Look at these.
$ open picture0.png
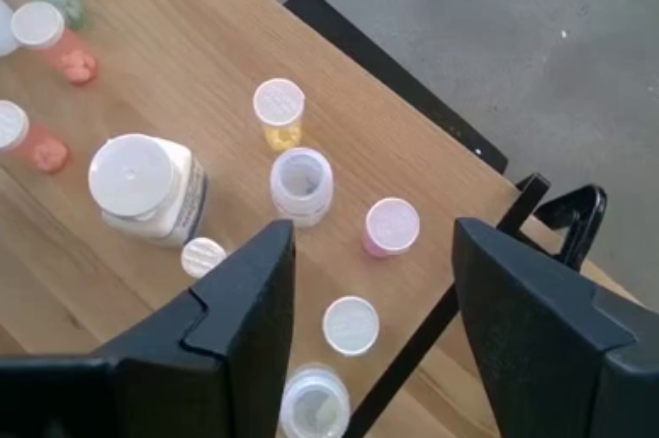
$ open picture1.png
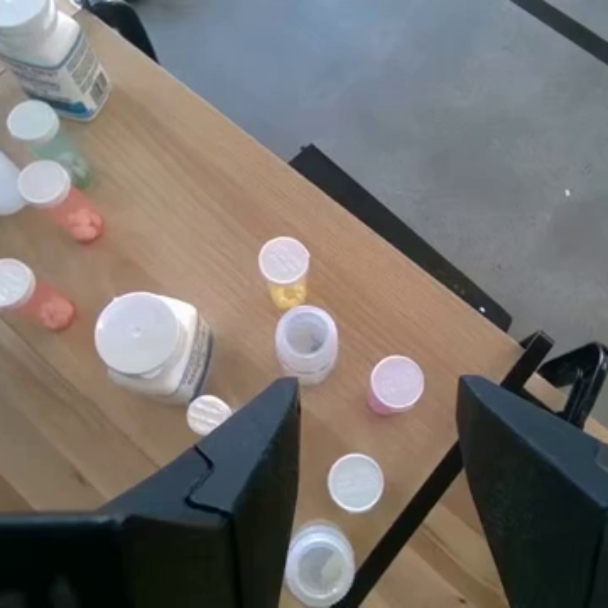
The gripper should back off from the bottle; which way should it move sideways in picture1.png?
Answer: Right
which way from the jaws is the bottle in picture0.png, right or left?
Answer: Left
